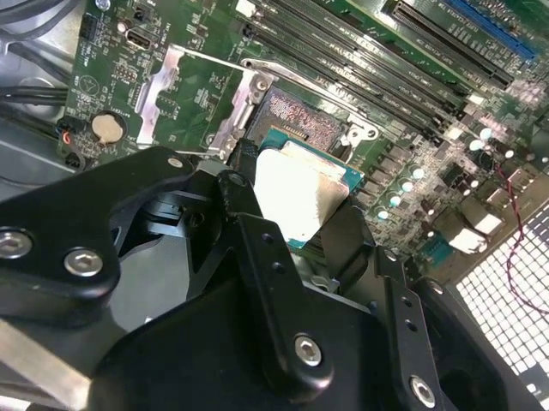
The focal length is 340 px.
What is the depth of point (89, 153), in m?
0.241
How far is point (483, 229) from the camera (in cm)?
24.3
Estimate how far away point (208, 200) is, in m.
0.105
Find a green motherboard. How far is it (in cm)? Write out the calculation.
Location: (420, 92)
Edge pixels: (79, 131), (539, 131)
Size in pixels = 539 - 79 = 460 px
Real size ≈ 31.7 cm
Depth = focal length × real size / size in pixels = 340 × 31.7 / 460 = 23.4 cm
